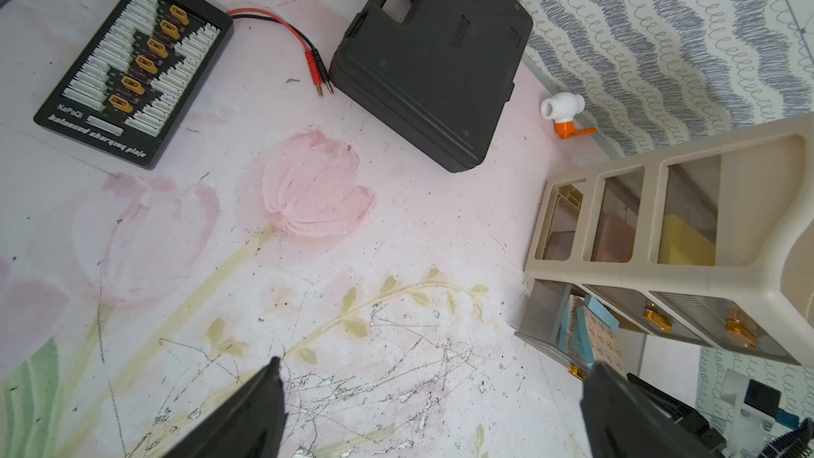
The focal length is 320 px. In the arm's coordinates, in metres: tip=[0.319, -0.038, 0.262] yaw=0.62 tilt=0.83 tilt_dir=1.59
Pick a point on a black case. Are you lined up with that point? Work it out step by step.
Black case: pixel (427, 69)
Where the gripper would land if it went straight down: (300, 304)
Error right in the image ≈ 0.097 m
Error up in the image ≈ 0.222 m
Image right, in the arm's axes = (cos(yaw), sin(yaw)) = (cos(0.62), sin(0.62)) = (0.814, 0.581)
Image up, in the arm's axes = (-sin(yaw), cos(yaw)) = (-0.581, 0.814)
Move = error right * image right + error up * image up = 0.097 * (0.814, 0.581) + 0.222 * (-0.581, 0.814) = (-0.050, 0.237) m
New position = tip + move = (0.319, -0.038) + (-0.050, 0.237) = (0.269, 0.199) m
Distance to move = sqrt((-0.050)^2 + 0.237^2) = 0.242 m
Lined up (within 0.02 m)? 0.242 >= 0.02, so no
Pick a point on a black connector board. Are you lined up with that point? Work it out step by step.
Black connector board: pixel (121, 99)
Where the gripper would land if it went straight down: (300, 304)
Error right in the image ≈ -0.141 m
Error up in the image ≈ 0.151 m
Image right, in the arm's axes = (cos(yaw), sin(yaw)) = (cos(0.62), sin(0.62)) = (0.814, 0.581)
Image up, in the arm's axes = (-sin(yaw), cos(yaw)) = (-0.581, 0.814)
Move = error right * image right + error up * image up = -0.141 * (0.814, 0.581) + 0.151 * (-0.581, 0.814) = (-0.203, 0.041) m
New position = tip + move = (0.319, -0.038) + (-0.203, 0.041) = (0.116, 0.003) m
Distance to move = sqrt((-0.203)^2 + 0.041^2) = 0.207 m
Lined up (within 0.02 m)? 0.207 >= 0.02, so no
